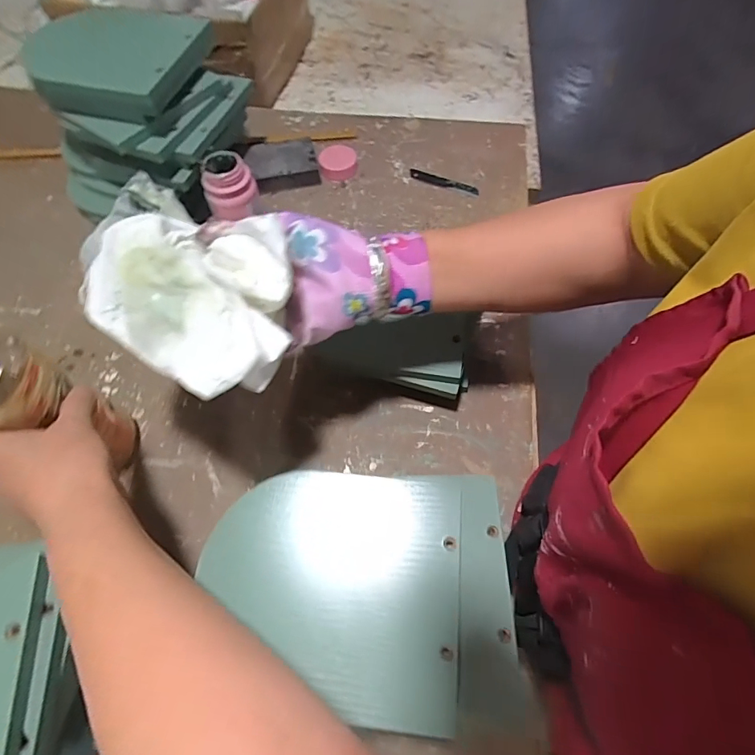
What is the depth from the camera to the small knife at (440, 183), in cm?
59.4
